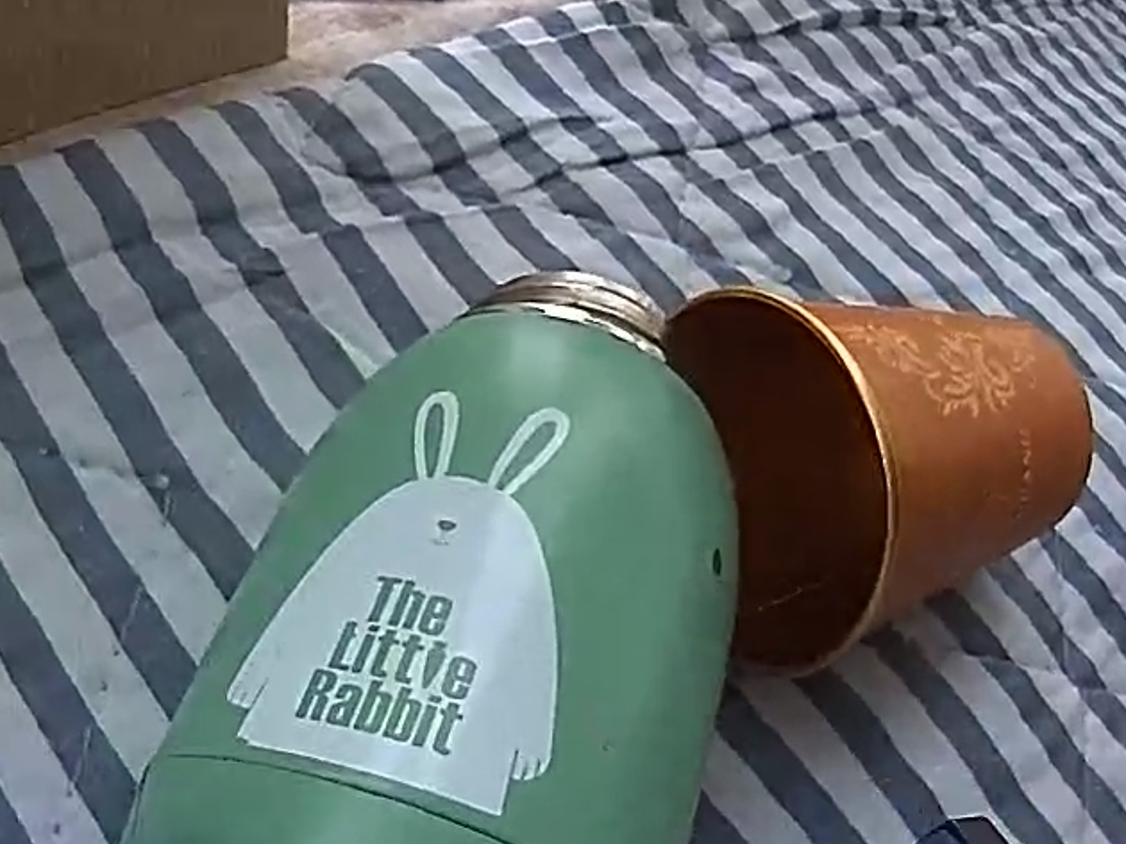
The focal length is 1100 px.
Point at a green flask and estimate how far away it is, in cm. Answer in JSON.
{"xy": [428, 768], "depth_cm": 12.7}
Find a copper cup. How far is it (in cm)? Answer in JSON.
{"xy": [894, 444], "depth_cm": 16.9}
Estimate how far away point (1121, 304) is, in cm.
31.6
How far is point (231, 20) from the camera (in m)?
0.293
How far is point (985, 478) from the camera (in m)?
0.185
